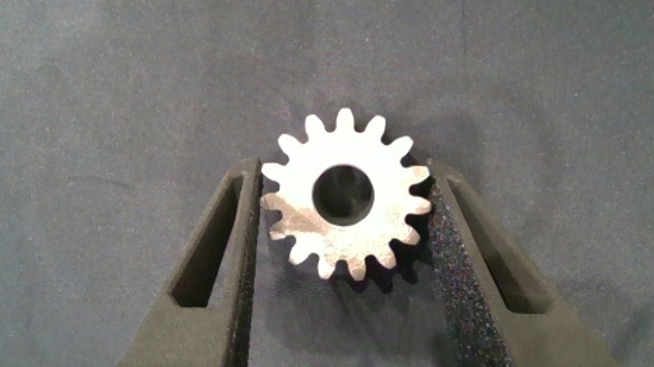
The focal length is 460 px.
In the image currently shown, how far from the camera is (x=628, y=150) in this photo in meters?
0.133

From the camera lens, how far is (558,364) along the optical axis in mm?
70

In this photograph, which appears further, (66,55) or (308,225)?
(66,55)

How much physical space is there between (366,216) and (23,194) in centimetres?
11.2

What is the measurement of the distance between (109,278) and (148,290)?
14mm

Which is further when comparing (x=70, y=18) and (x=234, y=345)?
(x=70, y=18)

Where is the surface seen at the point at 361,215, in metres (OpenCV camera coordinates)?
(0.009, 0.009, 0.121)

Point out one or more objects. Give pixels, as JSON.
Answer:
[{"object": "gear", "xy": [345, 214]}]

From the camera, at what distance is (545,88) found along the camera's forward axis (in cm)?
13.3

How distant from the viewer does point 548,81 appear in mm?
133

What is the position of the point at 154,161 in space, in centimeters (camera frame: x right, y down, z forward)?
(-5.4, -0.7, 13.9)

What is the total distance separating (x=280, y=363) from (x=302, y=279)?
28mm

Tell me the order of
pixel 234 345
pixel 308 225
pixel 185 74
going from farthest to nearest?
1. pixel 185 74
2. pixel 308 225
3. pixel 234 345

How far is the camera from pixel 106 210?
0.140 meters

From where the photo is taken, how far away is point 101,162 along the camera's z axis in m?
0.139

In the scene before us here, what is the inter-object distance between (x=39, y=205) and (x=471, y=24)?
0.475ft

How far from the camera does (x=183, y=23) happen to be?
0.136 meters

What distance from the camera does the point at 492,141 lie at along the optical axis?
13.4 cm
